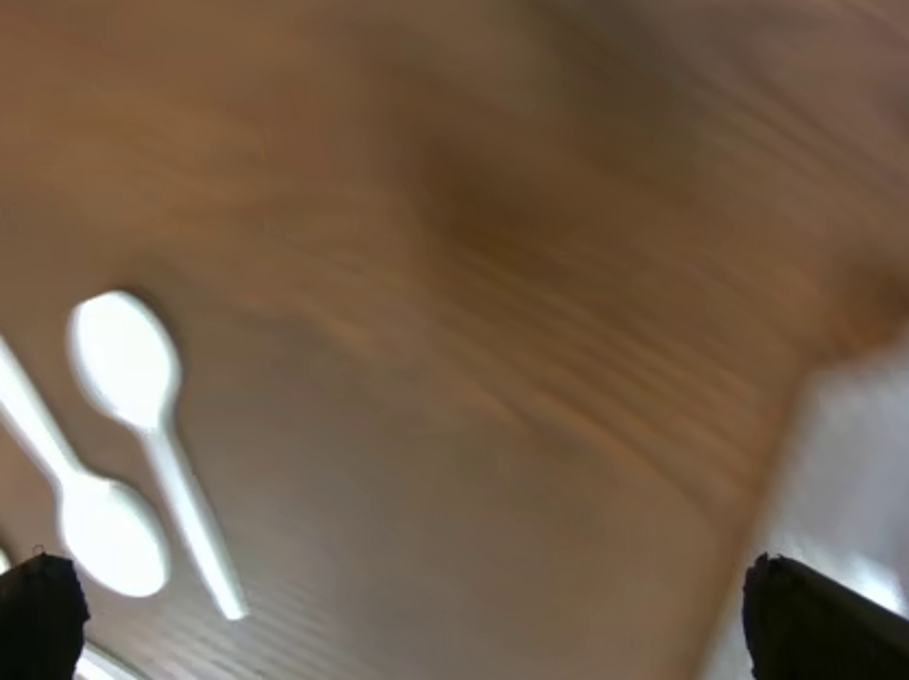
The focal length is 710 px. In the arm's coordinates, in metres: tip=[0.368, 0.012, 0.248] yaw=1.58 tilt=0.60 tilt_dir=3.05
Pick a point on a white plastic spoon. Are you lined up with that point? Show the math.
White plastic spoon: at (118, 336)
Going straight down, the gripper lands at: (366, 485)
Offset right in the picture ≈ -0.123 m
Offset up in the picture ≈ 0.071 m
Picture right, in the arm's axes = (cos(yaw), sin(yaw)) = (cos(1.58), sin(1.58)) = (-0.009, 1.000)
Picture up, in the arm's axes = (-sin(yaw), cos(yaw)) = (-1.000, -0.009)
Move = offset right * picture right + offset up * picture up = -0.123 * (-0.009, 1.000) + 0.071 * (-1.000, -0.009) = (-0.070, -0.124) m
Target = tip + move = (0.368, 0.012) + (-0.070, -0.124) = (0.298, -0.112) m
Length of the move = sqrt((-0.070)^2 + (-0.124)^2) = 0.142 m
Lined up (within 0.02 m)? 0.142 >= 0.02, so no
